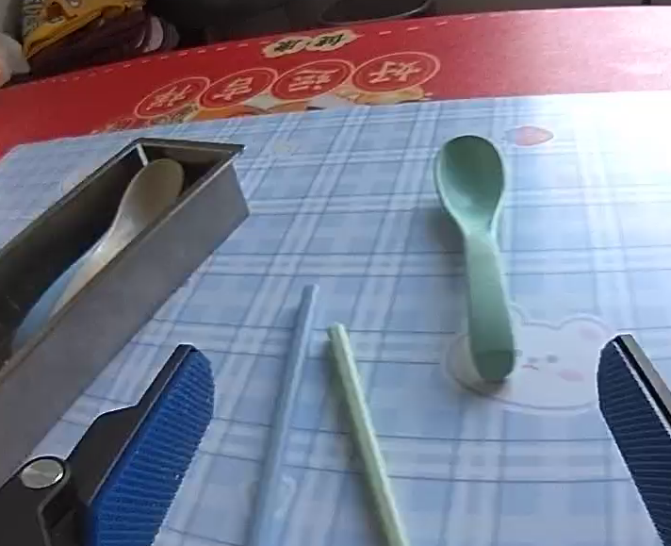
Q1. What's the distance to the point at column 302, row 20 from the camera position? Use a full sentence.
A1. As far as I can tell, the point at column 302, row 20 is 124.4 centimeters from the camera.

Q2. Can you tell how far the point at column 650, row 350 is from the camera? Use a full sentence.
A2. The distance between the lens and the point at column 650, row 350 is 19.5 centimeters.

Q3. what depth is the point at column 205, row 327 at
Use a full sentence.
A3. From the lens, the point at column 205, row 327 is about 26.5 centimeters away.

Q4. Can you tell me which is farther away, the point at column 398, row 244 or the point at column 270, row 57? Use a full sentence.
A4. Of the point at column 398, row 244 and the point at column 270, row 57, the one farther from the camera is the point at column 270, row 57.

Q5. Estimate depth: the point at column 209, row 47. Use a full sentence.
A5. Looking through the camera, the point at column 209, row 47 is about 62.4 centimeters away.

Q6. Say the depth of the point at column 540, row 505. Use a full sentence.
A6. From the lens, the point at column 540, row 505 is about 16.4 centimeters away.

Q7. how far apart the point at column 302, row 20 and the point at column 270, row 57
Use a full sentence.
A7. The estimated distance from the point at column 270, row 57 to the point at column 302, row 20 is 79.0 centimeters.

